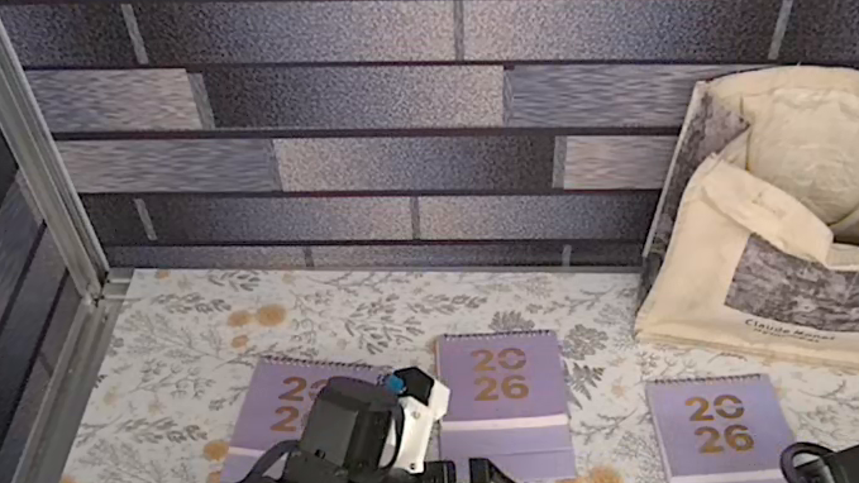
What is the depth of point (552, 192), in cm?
118.8
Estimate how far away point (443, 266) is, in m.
1.280
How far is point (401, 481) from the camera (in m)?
0.752
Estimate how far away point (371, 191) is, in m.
1.174
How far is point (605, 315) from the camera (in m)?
1.194
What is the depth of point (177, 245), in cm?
124.4
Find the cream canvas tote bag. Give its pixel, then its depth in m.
(825, 213), 1.151 m
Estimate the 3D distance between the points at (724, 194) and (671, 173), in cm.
15.1
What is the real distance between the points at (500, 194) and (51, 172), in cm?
55.1
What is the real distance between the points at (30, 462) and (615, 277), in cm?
77.2
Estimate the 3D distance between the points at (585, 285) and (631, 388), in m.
0.179
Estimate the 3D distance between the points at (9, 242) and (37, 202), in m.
0.087
